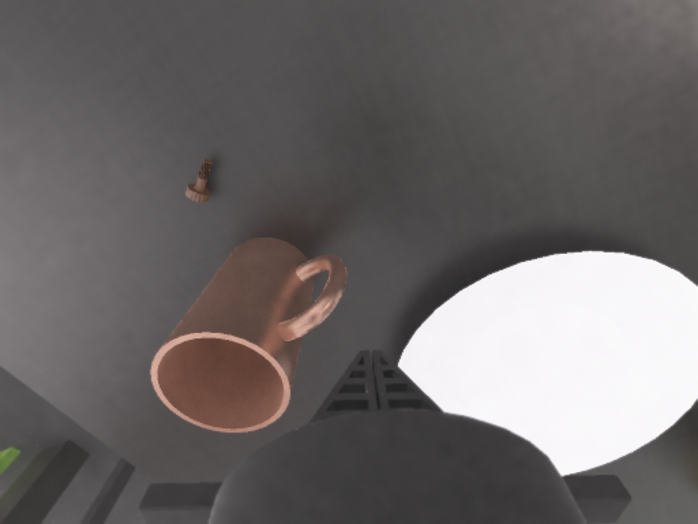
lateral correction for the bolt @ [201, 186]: left
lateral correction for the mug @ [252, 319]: left
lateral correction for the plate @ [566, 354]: right
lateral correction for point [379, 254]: right
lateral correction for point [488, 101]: right
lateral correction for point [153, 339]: left
